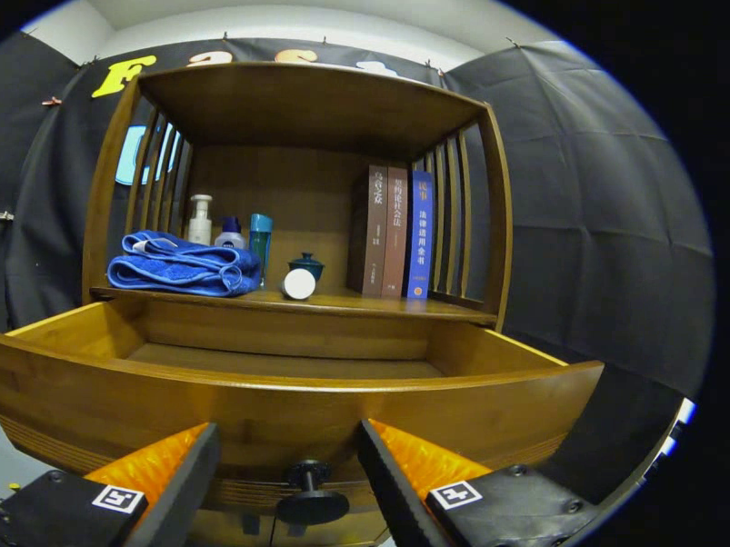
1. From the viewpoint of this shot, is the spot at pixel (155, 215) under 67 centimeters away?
yes
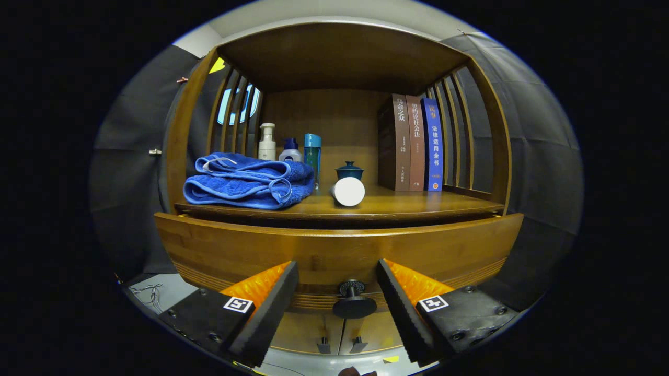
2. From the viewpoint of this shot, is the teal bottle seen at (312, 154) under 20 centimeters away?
no
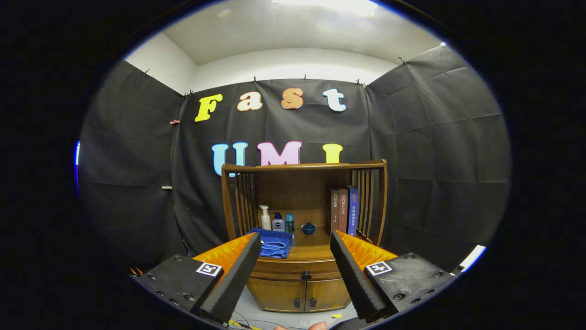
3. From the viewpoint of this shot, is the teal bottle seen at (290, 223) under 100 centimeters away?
yes
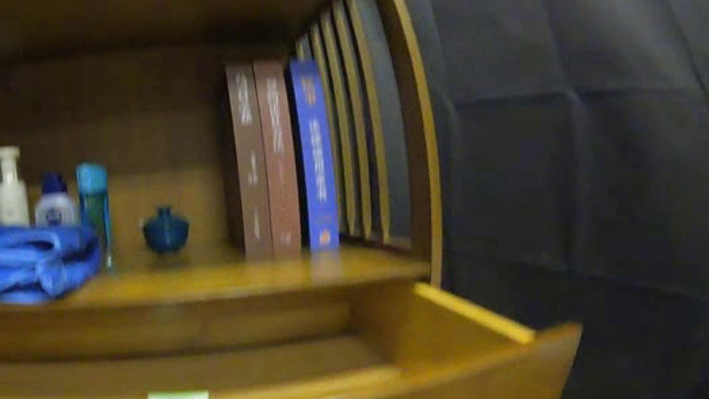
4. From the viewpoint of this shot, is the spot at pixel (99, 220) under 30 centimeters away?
no
